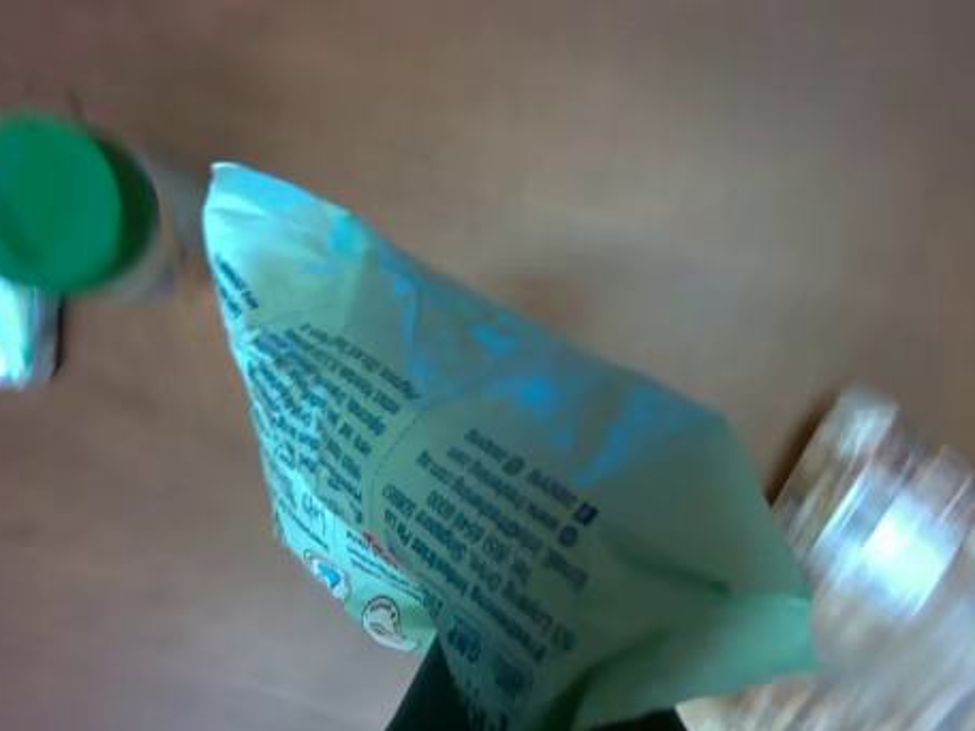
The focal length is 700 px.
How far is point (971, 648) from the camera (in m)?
0.333
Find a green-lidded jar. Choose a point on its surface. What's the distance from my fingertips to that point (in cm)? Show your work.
Where the fingertips would meet: at (559, 636), depth ~ 9.5 cm
Green-lidded jar: at (60, 221), depth ~ 25.6 cm
Ahead = object depth - fingertip depth = 25.6 - 9.5 = 16.1 cm
Right of the fingertips ~ -18.6 cm
Down from the fingertips ~ -9.5 cm
Total distance = sqrt(ahead**2 + right**2 + down**2) = sqrt(16.1**2 + (-18.6)**2 + (-9.5)**2) = 26.4 cm
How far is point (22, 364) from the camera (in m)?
0.321
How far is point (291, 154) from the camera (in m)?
0.335
